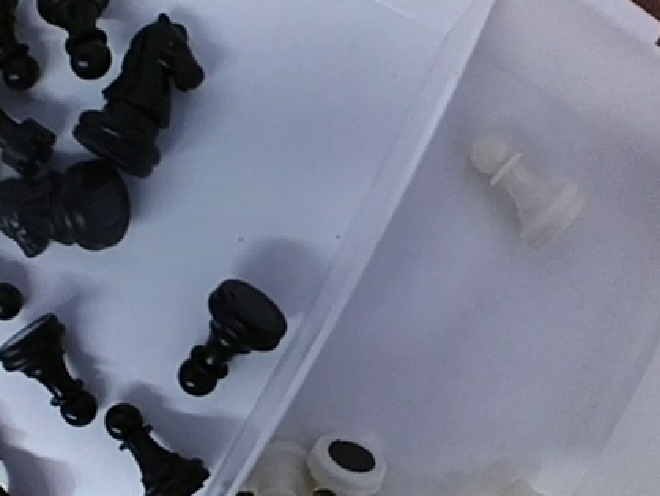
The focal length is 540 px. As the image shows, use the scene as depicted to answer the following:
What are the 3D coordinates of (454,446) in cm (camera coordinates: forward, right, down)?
(11.1, 2.8, 4.3)

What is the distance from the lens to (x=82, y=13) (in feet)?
0.294

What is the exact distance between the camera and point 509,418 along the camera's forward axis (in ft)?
0.364

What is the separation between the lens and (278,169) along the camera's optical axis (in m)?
0.104

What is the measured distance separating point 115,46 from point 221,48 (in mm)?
23

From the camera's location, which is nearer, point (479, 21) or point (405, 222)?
point (479, 21)

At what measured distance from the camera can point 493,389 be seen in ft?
0.362

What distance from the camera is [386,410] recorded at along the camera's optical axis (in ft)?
0.358

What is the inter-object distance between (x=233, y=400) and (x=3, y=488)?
65 millimetres

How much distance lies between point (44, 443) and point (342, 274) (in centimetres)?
7.8

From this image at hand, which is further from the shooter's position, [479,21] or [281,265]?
[281,265]

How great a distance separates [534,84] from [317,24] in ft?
0.155

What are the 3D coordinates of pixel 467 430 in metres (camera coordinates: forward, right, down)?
(0.111, 0.031, 0.040)

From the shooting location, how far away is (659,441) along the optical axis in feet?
0.323

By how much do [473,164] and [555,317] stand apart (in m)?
0.038

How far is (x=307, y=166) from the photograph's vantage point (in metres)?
0.105

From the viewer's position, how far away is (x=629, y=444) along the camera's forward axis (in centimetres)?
10.7

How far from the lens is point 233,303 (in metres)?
0.094

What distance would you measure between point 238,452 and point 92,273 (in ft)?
0.157

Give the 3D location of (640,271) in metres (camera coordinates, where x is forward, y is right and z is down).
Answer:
(0.111, 0.073, 0.006)

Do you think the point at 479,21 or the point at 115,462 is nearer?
the point at 479,21
